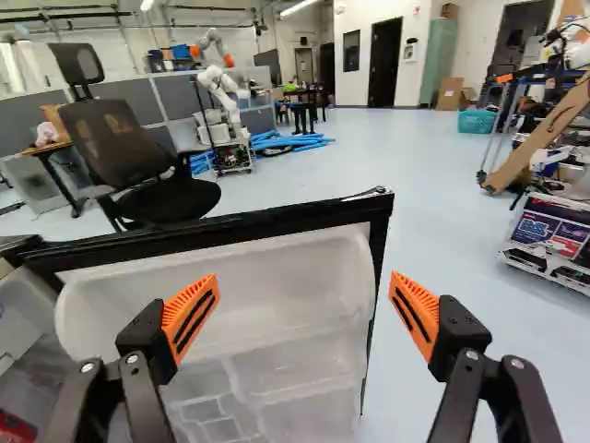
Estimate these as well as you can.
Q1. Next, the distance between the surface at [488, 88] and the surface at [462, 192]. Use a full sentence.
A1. The distance from the surface at [488, 88] to the surface at [462, 192] is 283 centimetres.

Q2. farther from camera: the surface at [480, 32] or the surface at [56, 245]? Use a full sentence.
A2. Of the two, the surface at [480, 32] and the surface at [56, 245], the farther is the surface at [480, 32].

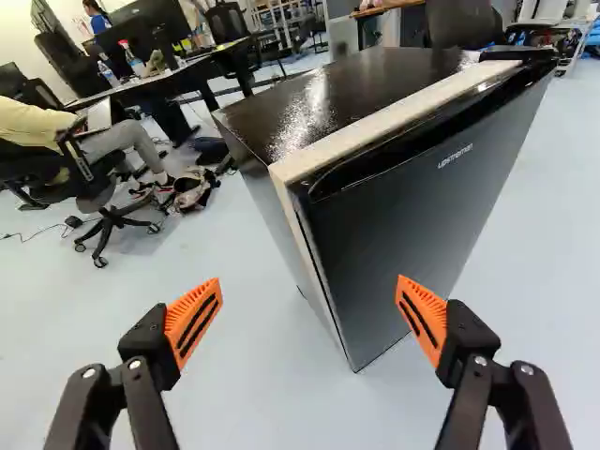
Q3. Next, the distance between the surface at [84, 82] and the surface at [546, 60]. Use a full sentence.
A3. The distance from the surface at [84, 82] to the surface at [546, 60] is 250 centimetres.

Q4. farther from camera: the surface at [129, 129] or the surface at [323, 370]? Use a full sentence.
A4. Of the two, the surface at [129, 129] and the surface at [323, 370], the farther is the surface at [129, 129].

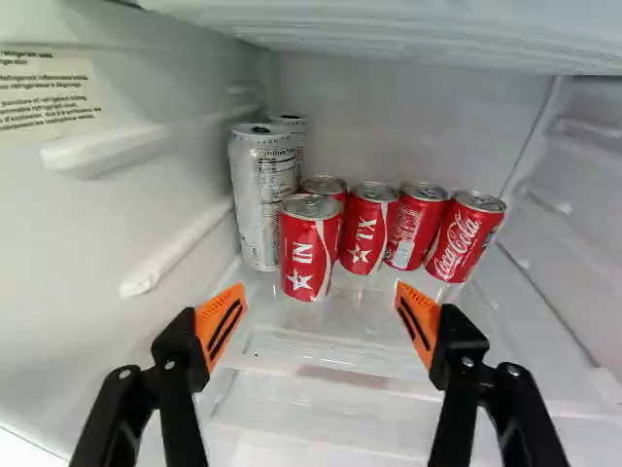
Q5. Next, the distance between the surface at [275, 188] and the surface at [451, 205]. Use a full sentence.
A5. The distance from the surface at [275, 188] to the surface at [451, 205] is 19 centimetres.

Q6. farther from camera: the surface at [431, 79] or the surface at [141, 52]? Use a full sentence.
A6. Of the two, the surface at [431, 79] and the surface at [141, 52], the farther is the surface at [431, 79].

